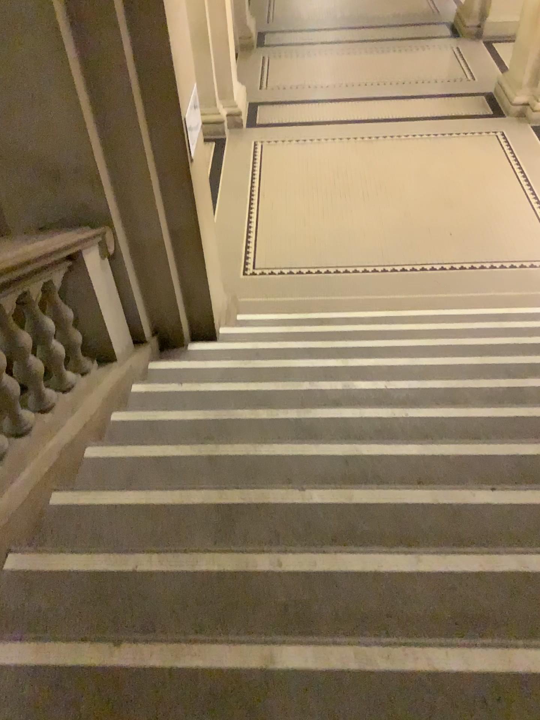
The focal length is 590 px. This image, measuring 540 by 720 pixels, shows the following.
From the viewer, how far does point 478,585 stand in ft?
5.52

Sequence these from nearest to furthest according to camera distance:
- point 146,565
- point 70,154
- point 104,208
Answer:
1. point 146,565
2. point 70,154
3. point 104,208

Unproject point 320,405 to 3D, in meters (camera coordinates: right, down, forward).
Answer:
(0.25, 0.26, 2.91)

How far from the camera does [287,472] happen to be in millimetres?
2283

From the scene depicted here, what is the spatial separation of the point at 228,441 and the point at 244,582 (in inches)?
34.6

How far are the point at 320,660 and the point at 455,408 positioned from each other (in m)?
1.63

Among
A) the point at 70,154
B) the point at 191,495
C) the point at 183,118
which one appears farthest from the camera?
the point at 183,118

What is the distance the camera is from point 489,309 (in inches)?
176

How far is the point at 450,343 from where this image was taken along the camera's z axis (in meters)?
3.75

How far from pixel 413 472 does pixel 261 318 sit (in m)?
2.36

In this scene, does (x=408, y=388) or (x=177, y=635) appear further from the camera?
(x=408, y=388)

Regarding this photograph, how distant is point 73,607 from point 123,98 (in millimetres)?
2192

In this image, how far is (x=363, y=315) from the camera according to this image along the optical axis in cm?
442

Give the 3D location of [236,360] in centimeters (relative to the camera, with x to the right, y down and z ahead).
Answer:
(-19, 5, 353)

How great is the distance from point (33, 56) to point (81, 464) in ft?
5.40

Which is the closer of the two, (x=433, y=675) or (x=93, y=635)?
(x=433, y=675)

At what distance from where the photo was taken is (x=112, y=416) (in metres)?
2.80

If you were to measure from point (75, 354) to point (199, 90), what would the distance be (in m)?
1.63

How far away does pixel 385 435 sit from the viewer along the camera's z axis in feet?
8.37

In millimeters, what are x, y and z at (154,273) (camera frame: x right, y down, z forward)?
(-648, -452, 3375)

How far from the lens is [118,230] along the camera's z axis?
3033mm

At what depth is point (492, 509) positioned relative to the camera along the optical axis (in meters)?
1.99

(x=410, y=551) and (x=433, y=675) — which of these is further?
(x=410, y=551)
